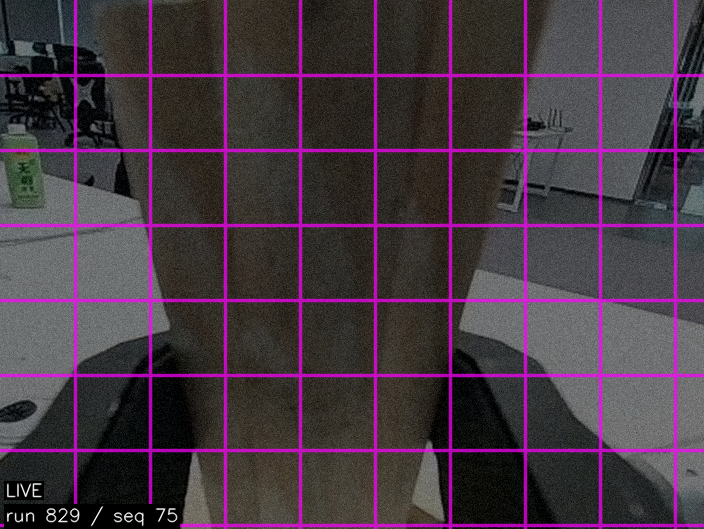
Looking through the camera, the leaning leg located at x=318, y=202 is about 59 mm away.
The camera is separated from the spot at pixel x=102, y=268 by 651 mm.
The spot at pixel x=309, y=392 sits 70 mm from the camera.
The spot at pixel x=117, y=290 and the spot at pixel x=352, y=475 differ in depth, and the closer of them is the spot at pixel x=352, y=475.
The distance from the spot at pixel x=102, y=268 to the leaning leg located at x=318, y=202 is 676 mm.
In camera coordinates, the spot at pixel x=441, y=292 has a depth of 69 mm.
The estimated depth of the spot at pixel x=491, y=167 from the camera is 63 mm.
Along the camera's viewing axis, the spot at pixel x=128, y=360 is 70 mm out.
